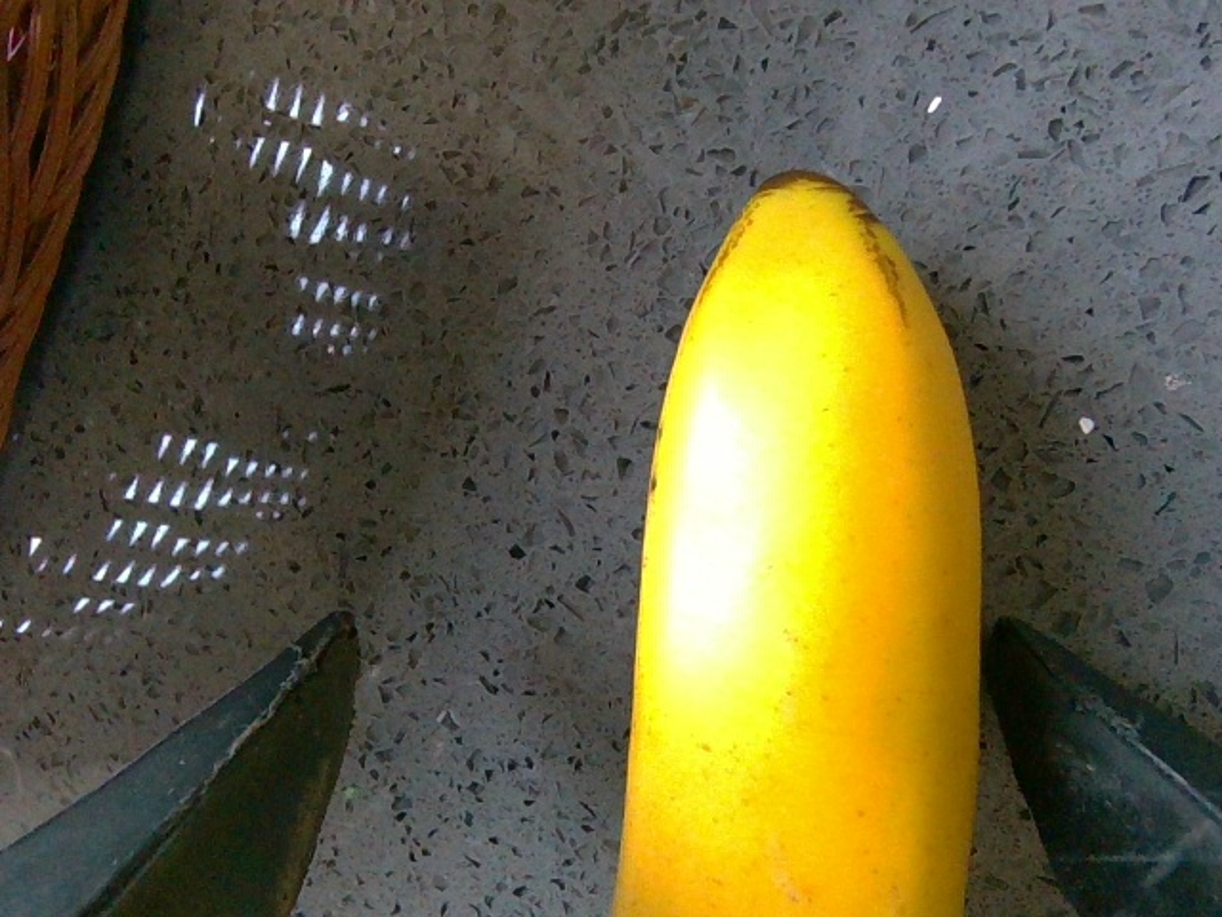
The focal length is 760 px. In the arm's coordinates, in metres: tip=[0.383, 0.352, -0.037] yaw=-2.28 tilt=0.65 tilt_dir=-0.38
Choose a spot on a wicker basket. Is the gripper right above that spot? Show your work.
Wicker basket: at (58, 42)
Going straight down, the gripper lands at: (670, 637)
Error right in the picture ≈ -0.094 m
Error up in the picture ≈ 0.088 m
Picture right, in the arm's axes = (cos(yaw), sin(yaw)) = (cos(-2.28), sin(-2.28)) = (-0.651, -0.759)
Picture up, in the arm's axes = (-sin(yaw), cos(yaw)) = (0.759, -0.651)
Move = error right × picture right + error up × picture up = -0.094 × (-0.651, -0.759) + 0.088 × (0.759, -0.651) = (0.128, 0.014) m
New position = tip + move = (0.383, 0.352) + (0.128, 0.014) = (0.511, 0.366) m
Length of the move = √(0.128² + 0.014²) = 0.129 m
Lined up (within 0.02 m)? 0.129 ≥ 0.02, so no
